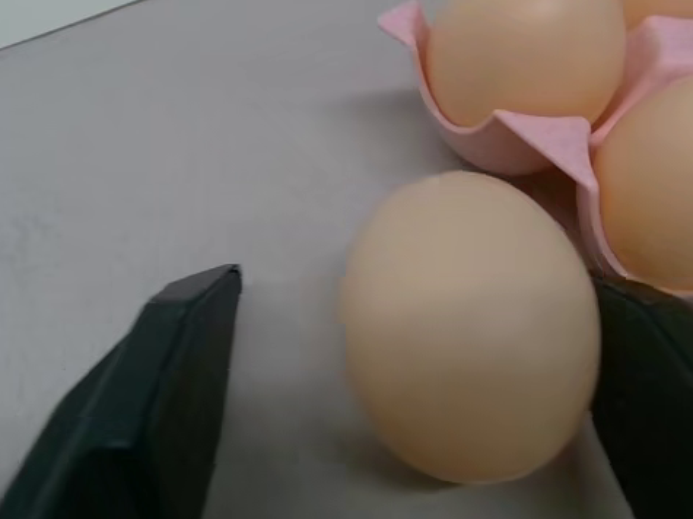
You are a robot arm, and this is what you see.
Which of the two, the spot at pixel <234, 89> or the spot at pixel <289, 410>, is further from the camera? the spot at pixel <234, 89>
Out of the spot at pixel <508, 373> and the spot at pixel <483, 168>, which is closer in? the spot at pixel <508, 373>
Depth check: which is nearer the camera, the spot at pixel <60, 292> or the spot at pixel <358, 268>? the spot at pixel <358, 268>
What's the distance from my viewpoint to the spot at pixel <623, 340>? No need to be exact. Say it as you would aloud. eight centimetres
